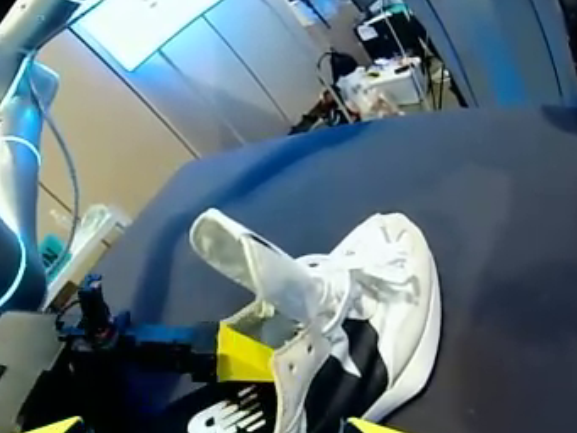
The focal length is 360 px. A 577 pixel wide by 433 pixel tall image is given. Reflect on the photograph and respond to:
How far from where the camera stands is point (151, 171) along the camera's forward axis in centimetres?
215.0

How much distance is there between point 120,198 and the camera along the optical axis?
6.804 ft

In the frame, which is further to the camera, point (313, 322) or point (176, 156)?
point (176, 156)

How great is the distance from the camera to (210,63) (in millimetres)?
2312

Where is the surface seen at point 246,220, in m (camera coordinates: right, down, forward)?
(-0.066, 0.007, 0.562)

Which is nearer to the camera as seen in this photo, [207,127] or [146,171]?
[146,171]

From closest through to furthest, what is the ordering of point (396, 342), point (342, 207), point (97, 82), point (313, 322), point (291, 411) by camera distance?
point (291, 411), point (313, 322), point (396, 342), point (342, 207), point (97, 82)

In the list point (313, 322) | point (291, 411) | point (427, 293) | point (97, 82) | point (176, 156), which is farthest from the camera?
point (176, 156)

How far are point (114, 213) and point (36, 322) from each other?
5.275 ft

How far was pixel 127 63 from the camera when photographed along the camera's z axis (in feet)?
5.769

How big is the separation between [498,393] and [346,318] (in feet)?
0.396

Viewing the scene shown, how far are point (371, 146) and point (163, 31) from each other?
1712 millimetres

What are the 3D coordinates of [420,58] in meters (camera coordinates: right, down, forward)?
(0.993, -1.176, 2.315)

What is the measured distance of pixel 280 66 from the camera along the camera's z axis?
268.3 cm

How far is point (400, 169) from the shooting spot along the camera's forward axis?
17.13 inches

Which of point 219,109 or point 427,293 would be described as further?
point 219,109

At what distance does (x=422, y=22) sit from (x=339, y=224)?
2.020ft

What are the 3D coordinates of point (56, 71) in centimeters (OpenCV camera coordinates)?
(-130.6, -95.9, 171.0)

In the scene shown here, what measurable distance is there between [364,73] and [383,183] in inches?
90.53

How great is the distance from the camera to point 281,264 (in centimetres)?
17.2

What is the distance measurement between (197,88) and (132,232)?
163.1 centimetres

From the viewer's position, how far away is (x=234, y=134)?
8.022 ft

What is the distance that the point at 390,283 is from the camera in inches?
8.90
